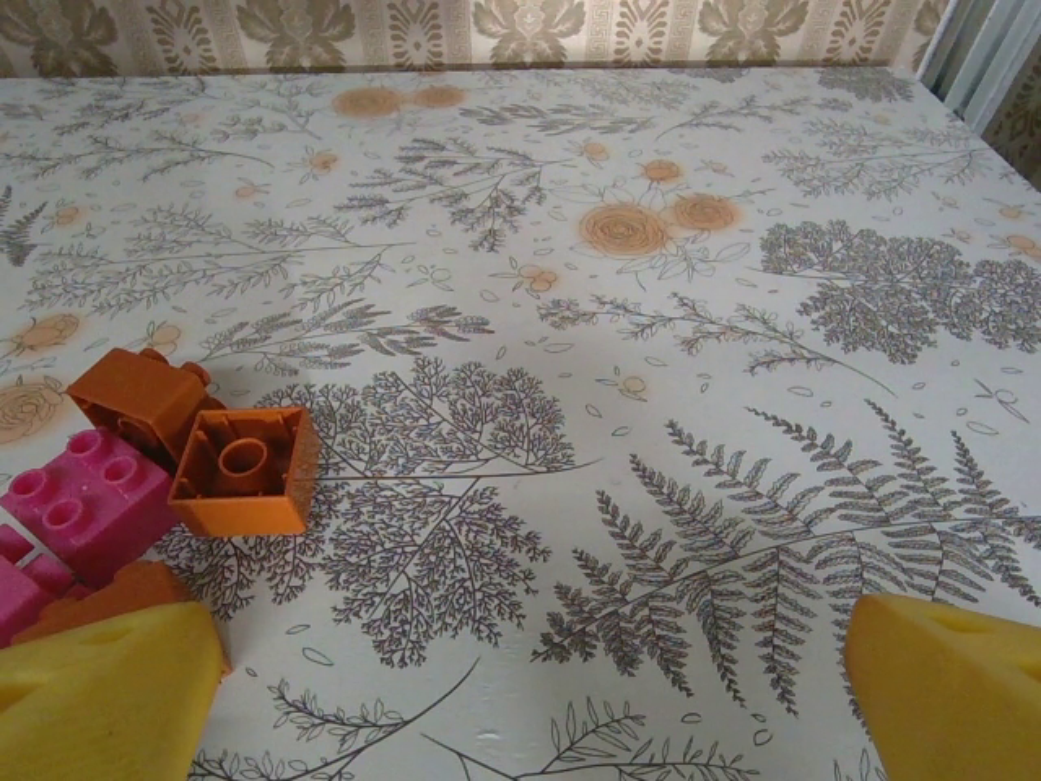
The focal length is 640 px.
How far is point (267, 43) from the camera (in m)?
0.389
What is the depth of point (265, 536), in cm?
18.4
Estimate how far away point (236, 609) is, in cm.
17.0
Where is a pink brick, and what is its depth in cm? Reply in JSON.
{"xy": [90, 505], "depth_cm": 16.8}
